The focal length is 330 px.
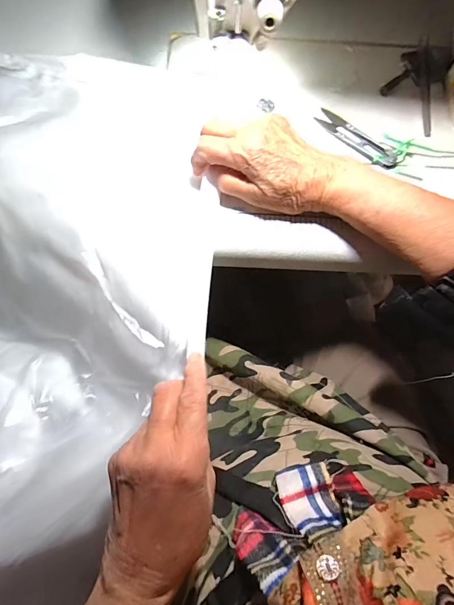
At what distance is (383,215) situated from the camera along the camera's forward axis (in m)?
0.28

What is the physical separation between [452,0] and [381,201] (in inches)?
10.42

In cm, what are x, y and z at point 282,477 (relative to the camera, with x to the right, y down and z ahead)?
(5.0, 15.8, 30.3)

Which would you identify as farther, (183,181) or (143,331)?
(183,181)

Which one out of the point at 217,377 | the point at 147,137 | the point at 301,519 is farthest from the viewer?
the point at 217,377

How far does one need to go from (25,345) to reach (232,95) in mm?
344

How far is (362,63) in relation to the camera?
392 millimetres

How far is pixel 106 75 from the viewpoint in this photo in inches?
14.66

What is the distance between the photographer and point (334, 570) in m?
0.19

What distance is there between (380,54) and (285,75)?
0.398 feet

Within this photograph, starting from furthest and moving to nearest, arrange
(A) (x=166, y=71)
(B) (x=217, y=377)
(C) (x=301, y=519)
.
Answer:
1. (B) (x=217, y=377)
2. (A) (x=166, y=71)
3. (C) (x=301, y=519)

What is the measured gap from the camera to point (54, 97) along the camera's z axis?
0.35 m

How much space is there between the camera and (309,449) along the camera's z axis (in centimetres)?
34.3

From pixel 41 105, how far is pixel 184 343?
0.954ft

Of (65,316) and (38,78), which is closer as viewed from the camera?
(65,316)

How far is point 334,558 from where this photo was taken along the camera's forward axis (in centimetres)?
19.3

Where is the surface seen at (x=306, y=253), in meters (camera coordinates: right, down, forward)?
(0.078, -0.048, 0.329)

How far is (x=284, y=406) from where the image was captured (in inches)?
17.35

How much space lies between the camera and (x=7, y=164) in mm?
296

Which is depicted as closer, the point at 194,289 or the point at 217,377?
the point at 194,289

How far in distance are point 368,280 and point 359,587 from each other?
390 millimetres

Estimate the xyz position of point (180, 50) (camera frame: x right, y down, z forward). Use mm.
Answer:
(-54, -292, 388)

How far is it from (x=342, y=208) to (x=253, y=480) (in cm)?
26.7
